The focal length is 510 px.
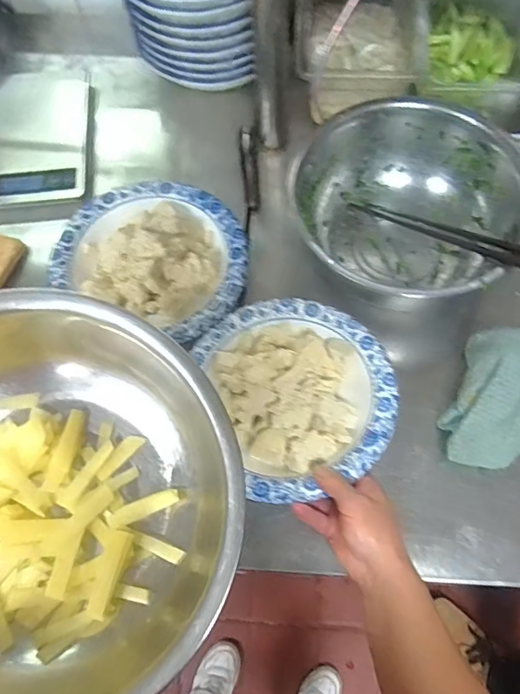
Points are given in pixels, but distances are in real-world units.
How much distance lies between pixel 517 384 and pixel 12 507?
44.6cm

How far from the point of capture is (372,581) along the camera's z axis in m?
0.390

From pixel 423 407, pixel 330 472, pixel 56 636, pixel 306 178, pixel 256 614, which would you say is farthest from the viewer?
pixel 256 614

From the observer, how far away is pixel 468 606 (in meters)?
1.086

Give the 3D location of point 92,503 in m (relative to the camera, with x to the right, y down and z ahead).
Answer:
(-0.127, 0.119, 0.380)

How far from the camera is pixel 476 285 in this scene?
1.599ft

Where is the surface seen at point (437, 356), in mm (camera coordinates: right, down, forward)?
(213, 12, 598)

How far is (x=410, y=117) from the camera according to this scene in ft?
1.979

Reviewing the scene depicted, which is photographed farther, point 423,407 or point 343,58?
point 343,58

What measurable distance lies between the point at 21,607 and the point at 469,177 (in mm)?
628

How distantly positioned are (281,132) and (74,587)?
579 millimetres

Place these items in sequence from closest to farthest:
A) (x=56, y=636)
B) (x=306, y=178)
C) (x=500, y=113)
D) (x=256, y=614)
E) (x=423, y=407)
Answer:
1. (x=56, y=636)
2. (x=423, y=407)
3. (x=306, y=178)
4. (x=500, y=113)
5. (x=256, y=614)

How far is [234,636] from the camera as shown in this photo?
3.693 feet

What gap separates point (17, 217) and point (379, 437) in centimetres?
51.6

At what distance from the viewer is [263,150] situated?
69.7 centimetres

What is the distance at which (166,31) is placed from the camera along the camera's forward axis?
0.630 metres

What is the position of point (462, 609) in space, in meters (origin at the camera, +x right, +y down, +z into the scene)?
(0.460, 0.595, 1.078)

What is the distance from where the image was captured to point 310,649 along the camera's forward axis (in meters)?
1.061

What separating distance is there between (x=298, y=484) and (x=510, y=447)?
0.694 ft

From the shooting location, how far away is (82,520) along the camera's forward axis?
373mm

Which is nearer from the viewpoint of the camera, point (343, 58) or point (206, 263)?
point (206, 263)

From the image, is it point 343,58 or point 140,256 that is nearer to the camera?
point 140,256

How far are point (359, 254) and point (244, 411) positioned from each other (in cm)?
26.1
